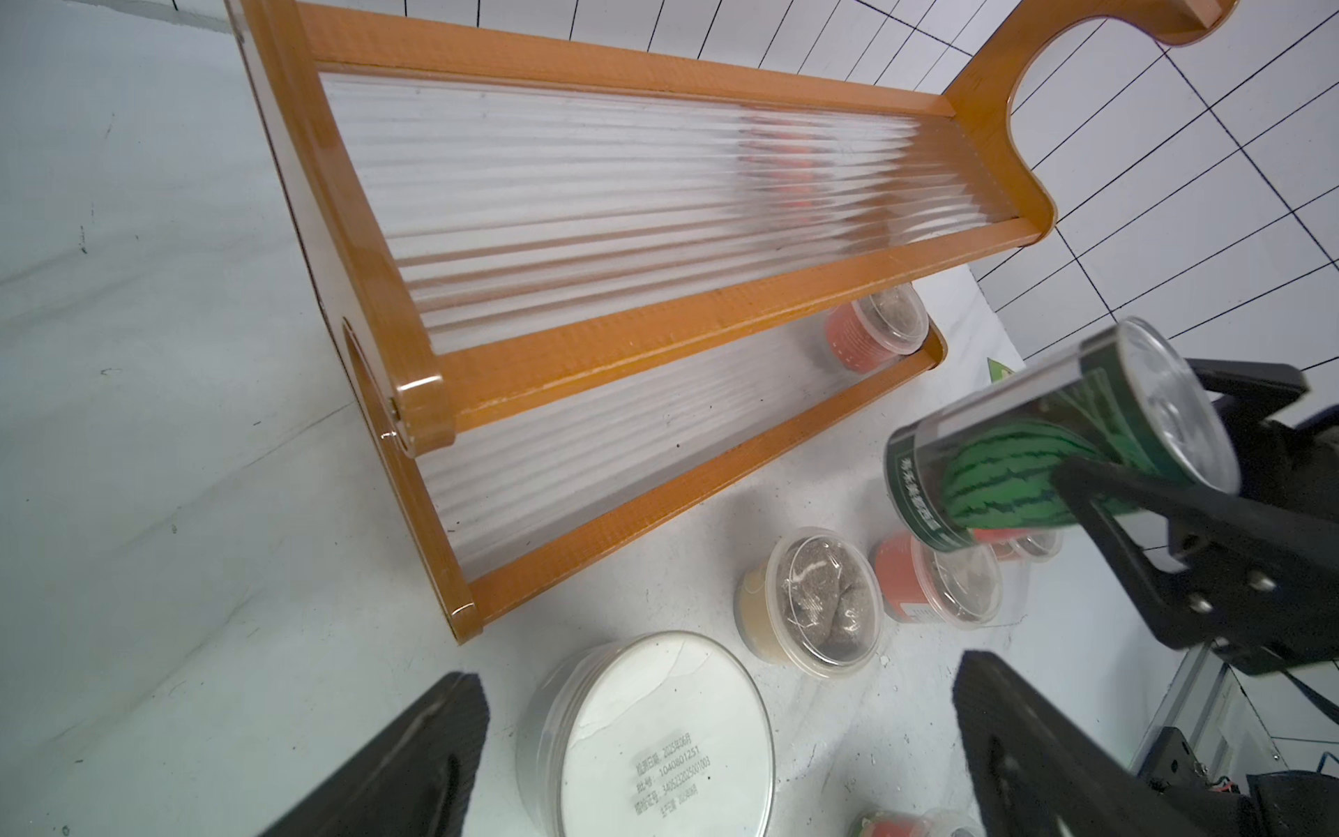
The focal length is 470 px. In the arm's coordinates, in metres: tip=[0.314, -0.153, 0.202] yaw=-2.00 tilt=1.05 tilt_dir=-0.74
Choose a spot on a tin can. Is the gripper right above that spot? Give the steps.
Tin can: at (1015, 471)
Spot straight below the gripper: (572, 690)
Error right in the image ~ 0.153 m
Error up in the image ~ 0.074 m
Image right, in the arm's axes = (cos(yaw), sin(yaw)) = (cos(-2.00), sin(-2.00)) = (-0.416, -0.909)
Image up, in the arm's axes = (-sin(yaw), cos(yaw)) = (0.909, -0.416)
Move = error right * image right + error up * image up = 0.153 * (-0.416, -0.909) + 0.074 * (0.909, -0.416) = (0.004, -0.170) m
Target = tip + move = (0.314, -0.153) + (0.004, -0.170) = (0.318, -0.323) m
Distance to move = sqrt(0.004**2 + (-0.170)**2) = 0.170 m
Lined up (within 0.02 m)? 0.170 >= 0.02, so no
